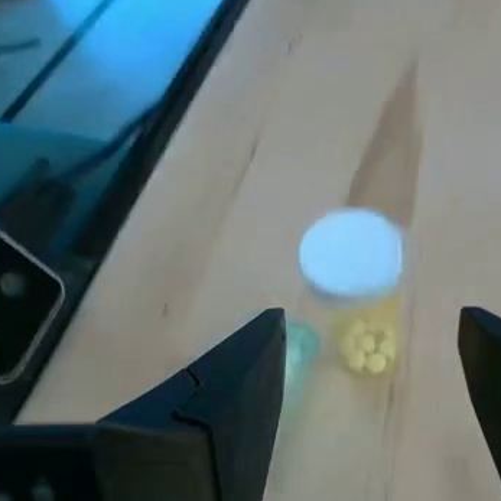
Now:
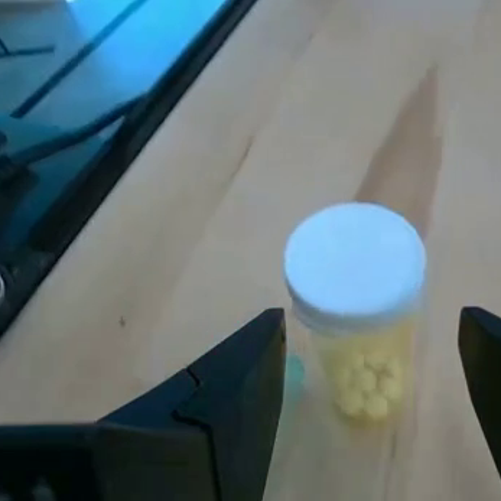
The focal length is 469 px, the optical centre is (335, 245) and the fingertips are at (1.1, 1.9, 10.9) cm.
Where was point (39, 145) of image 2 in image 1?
[78, 165]
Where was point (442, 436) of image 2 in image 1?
[432, 390]
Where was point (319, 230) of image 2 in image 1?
[321, 233]
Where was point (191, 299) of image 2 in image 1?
[218, 287]
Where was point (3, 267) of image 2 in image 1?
[61, 273]
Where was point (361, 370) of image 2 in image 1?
[362, 334]
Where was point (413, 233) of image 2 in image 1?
[394, 233]
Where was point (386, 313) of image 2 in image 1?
[379, 290]
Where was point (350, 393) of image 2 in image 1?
[354, 352]
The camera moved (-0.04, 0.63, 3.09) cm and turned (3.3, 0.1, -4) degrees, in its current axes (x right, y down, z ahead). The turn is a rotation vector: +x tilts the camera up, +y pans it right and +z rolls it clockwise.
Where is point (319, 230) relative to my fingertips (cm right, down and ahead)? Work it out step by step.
Same point in image 1: (321, 233)
Lens distortion: small
Without the rotation = (321, 233) rotated by (-3.3, -0.1, 4) degrees = (320, 259)
Disparity in y = 259 - 230 = 29 px
Pixels from centre = 259 - 245 = 14 px
Depth = (focal length * move down - pixels from centre * move ahead) / disparity = (469 * 0.63 - 14 * 3.09) / 29 = (295.47 - 43.26) / 29 = 252.21 / 29 = 8.7 cm
Right of the camera = (x - centre x) * depth / focal length = (319 - 335) * 8.7 / 469 = -0.3 cm
Down from the camera = (y - centre y) * depth / focal length = (230 - 245) * 8.7 / 469 = -0.3 cm
From the fingertips = (right, down, depth) - fingertips = (-0.3, -0.3, 8.7) - (1.1, 1.9, 10.9) = (-1.4, -2.2, -2.2) cm
Between the fingers? no
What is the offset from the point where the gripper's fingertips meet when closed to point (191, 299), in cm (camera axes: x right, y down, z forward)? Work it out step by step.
Same point in image 1: (218, 287)
Lens distortion: small
Without the rotation = (218, 287) rotated by (-3.3, -0.1, 4) degrees = (213, 306)
Disparity in x = 213 - 191 = 22 px
Pixels from centre = 213 - 335 = -122 px
Depth = (focal length * move right - pixels from centre * move ahead) / disparity = (469 * (-0.04) - (-122) * 3.09) / 22 = (-18.76 - (-376.98)) / 22 = 358.22 / 22 = 16.3 cm
Right of the camera = (x - centre x) * depth / focal length = (191 - 335) * 16.3 / 469 = -5.0 cm
Down from the camera = (y - centre y) * depth / focal length = (299 - 245) * 16.3 / 469 = 1.9 cm
From the fingertips = (right, down, depth) - fingertips = (-5.0, 1.9, 16.3) - (1.1, 1.9, 10.9) = (-6.1, 0.0, 5.4) cm
Between the fingers? no
